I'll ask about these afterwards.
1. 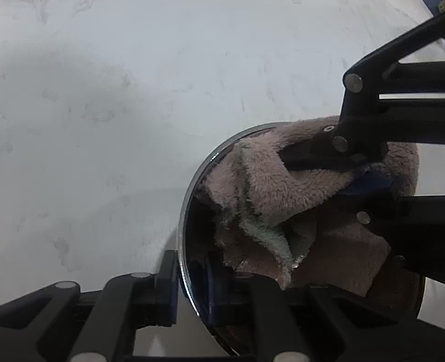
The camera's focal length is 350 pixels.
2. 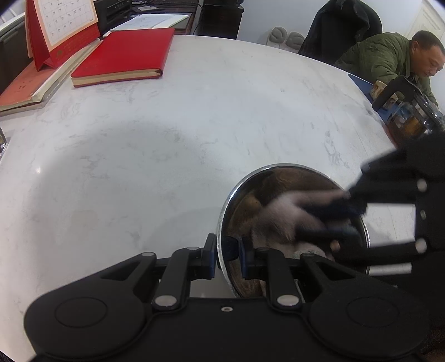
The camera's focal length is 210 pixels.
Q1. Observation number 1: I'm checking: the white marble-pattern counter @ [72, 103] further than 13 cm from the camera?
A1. yep

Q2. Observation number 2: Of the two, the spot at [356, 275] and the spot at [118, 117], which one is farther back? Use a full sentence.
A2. Given the spot at [356, 275] and the spot at [118, 117], the farther one from the lens is the spot at [118, 117].

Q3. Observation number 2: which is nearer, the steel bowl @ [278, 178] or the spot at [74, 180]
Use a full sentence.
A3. For the steel bowl @ [278, 178] versus the spot at [74, 180], closer to the camera is the steel bowl @ [278, 178].

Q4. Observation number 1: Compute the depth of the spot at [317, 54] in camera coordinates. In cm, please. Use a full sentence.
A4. The camera is separated from the spot at [317, 54] by 31.2 cm.

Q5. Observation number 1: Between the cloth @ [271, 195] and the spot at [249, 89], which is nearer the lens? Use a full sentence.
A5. For the spot at [249, 89] versus the cloth @ [271, 195], closer to the camera is the cloth @ [271, 195].

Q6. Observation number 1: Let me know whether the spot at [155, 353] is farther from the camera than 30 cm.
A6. nope

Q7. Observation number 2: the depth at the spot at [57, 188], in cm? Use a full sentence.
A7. The spot at [57, 188] appears at a camera distance of 18.3 cm.

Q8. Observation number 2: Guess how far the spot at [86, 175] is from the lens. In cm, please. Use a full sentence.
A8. The depth of the spot at [86, 175] is 19.9 cm.

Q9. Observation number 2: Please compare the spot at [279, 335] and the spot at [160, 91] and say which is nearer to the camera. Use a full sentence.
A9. In the comparison between the spot at [279, 335] and the spot at [160, 91], the closer to the camera is the spot at [279, 335].

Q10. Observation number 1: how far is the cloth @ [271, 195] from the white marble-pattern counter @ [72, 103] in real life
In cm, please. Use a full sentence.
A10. The actual distance between the white marble-pattern counter @ [72, 103] and the cloth @ [271, 195] is close to 16.0 cm.

